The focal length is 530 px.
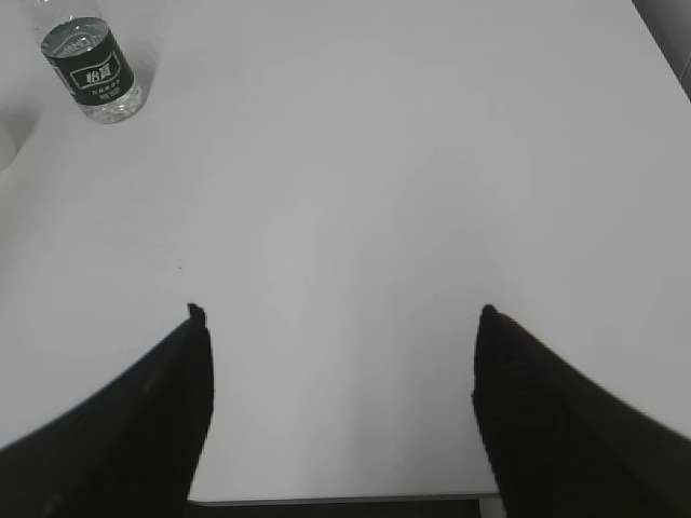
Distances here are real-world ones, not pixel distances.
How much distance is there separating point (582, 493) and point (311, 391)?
0.282 m

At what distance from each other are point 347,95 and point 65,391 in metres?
0.337

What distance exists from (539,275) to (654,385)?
0.095 m

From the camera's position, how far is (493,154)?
1.449ft

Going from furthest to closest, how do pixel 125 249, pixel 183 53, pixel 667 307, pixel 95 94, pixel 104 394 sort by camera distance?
pixel 183 53, pixel 95 94, pixel 125 249, pixel 667 307, pixel 104 394

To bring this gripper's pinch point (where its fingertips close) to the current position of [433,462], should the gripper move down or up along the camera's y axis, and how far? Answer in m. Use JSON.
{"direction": "down", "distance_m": 0.105}

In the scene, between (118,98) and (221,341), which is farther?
(118,98)

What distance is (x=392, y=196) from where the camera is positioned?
1.401 ft

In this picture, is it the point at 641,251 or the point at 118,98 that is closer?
the point at 641,251

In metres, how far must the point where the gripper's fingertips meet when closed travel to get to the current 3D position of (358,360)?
0.236

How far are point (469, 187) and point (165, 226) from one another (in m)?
0.248

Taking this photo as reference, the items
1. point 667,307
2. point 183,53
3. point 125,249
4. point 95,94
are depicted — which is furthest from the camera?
point 183,53

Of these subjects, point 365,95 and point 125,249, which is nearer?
point 125,249

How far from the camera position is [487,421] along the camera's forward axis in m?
0.113

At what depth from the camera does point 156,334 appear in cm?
37.8

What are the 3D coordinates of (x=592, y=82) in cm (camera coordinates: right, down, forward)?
(21.9, -14.1, 47.9)

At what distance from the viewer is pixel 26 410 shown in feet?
1.163

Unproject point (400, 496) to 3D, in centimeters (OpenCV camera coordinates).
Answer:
(3.0, 14.8, 30.5)

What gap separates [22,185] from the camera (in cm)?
47.8

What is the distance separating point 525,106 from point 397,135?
4.56 inches

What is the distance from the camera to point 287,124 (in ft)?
1.605

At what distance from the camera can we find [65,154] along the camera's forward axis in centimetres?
49.5

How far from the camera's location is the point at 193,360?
106mm

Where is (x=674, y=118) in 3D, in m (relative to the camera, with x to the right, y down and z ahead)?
(0.272, -0.101, 0.445)

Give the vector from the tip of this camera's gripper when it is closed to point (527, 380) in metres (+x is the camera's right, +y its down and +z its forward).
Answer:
(0.032, -0.001, -0.029)

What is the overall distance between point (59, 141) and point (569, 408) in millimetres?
537

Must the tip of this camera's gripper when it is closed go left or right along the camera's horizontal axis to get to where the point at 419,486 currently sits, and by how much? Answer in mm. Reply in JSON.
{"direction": "right", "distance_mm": 42}
